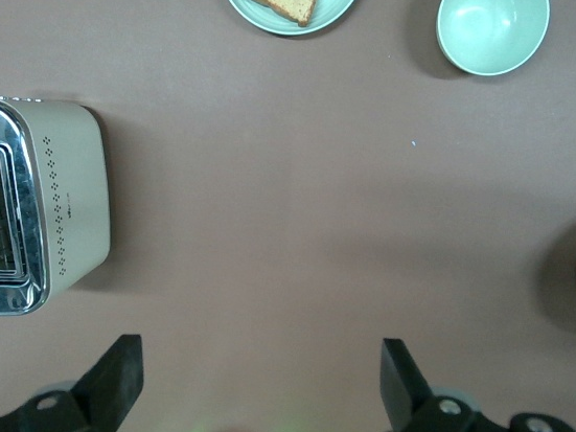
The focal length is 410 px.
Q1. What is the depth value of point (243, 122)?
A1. 585 mm

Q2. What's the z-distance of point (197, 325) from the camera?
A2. 658 mm

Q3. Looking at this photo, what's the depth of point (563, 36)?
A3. 541 mm

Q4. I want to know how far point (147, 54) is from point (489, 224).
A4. 556 mm

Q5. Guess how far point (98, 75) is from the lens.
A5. 577 mm

